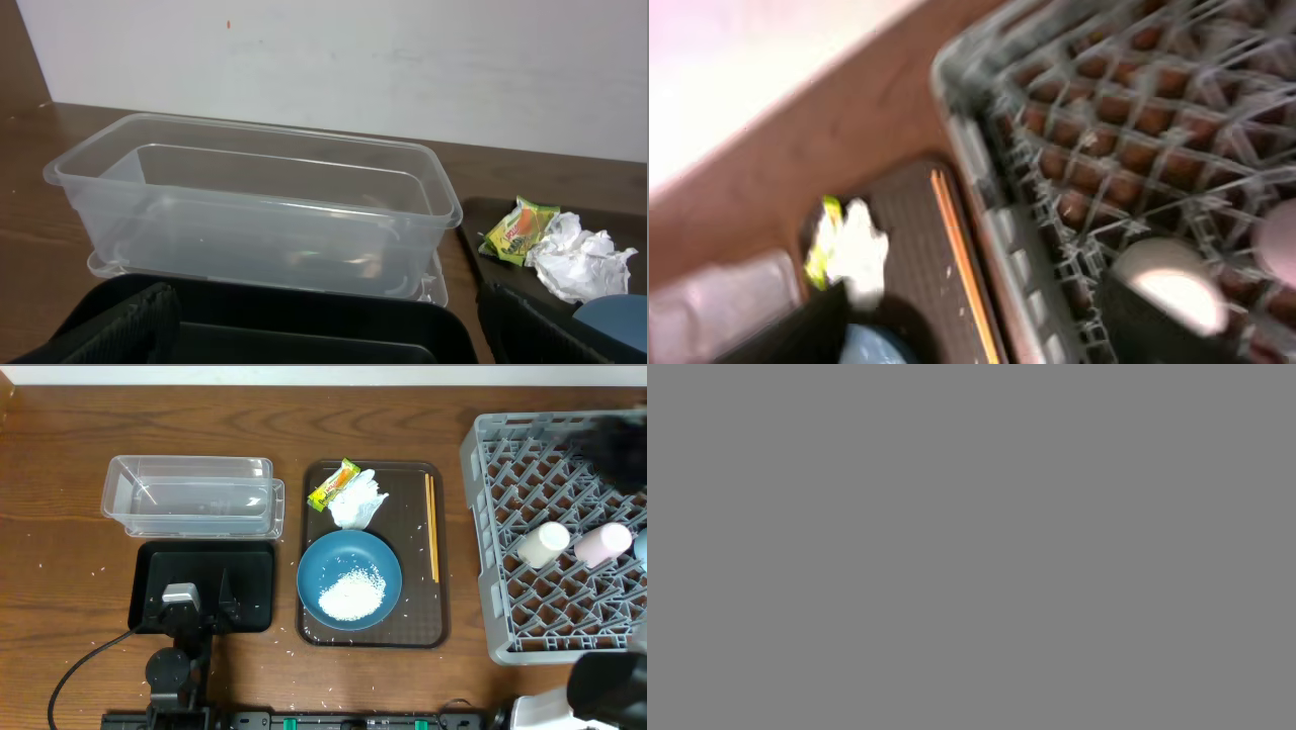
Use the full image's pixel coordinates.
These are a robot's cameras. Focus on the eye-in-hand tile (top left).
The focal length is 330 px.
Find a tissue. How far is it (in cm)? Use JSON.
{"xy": [581, 257], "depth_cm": 33.0}
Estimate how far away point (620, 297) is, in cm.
25.4
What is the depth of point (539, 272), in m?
0.320
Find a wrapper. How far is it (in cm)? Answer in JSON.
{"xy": [518, 230], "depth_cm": 37.0}
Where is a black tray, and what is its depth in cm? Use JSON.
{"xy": [304, 314], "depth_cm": 24.9}
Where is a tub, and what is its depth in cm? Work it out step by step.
Pixel: (254, 204)
Edges: (64, 189), (459, 224)
Apparent span = sqrt((459 - 64)^2 + (224 - 189)^2) = 397 px
True span: about 30.2 cm
Depth = focal length * true span / apparent span = 330 * 30.2 / 397 = 25.1 cm
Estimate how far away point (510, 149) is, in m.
0.612
